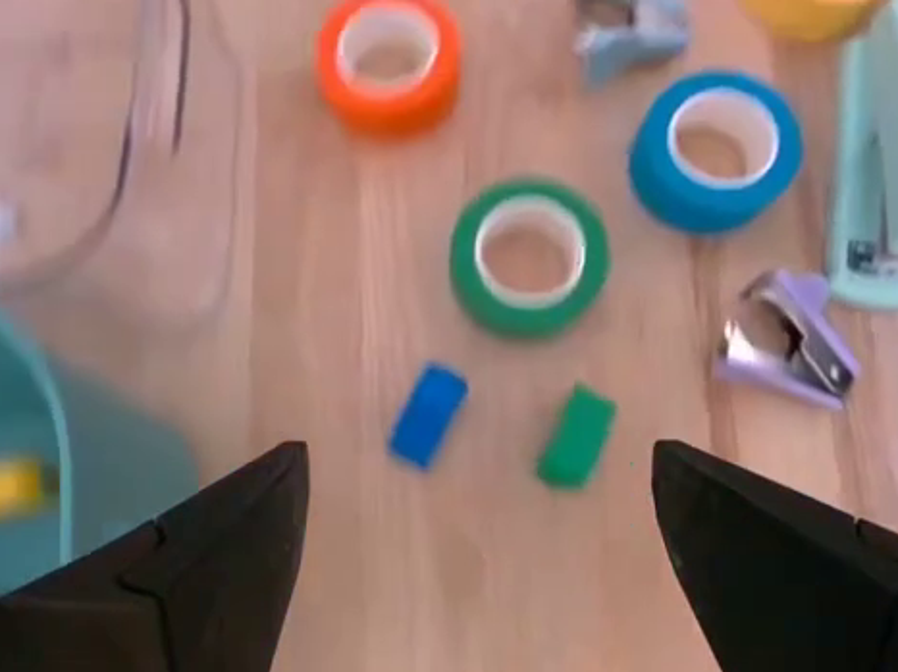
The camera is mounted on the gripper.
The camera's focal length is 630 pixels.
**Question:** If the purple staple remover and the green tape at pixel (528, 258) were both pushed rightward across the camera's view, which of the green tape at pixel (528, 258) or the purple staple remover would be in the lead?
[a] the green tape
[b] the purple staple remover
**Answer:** [b]

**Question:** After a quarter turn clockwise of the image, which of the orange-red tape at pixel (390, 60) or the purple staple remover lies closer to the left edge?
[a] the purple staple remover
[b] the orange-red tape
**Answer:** [a]

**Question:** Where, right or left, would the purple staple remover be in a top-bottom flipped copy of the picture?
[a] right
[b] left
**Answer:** [a]

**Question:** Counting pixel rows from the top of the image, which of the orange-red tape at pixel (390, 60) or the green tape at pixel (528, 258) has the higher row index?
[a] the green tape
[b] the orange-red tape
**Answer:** [a]

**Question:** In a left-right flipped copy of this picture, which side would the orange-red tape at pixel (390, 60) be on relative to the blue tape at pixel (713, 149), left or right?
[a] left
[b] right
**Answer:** [b]

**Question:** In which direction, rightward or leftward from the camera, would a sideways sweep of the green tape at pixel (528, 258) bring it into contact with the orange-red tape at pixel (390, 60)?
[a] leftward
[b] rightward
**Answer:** [a]

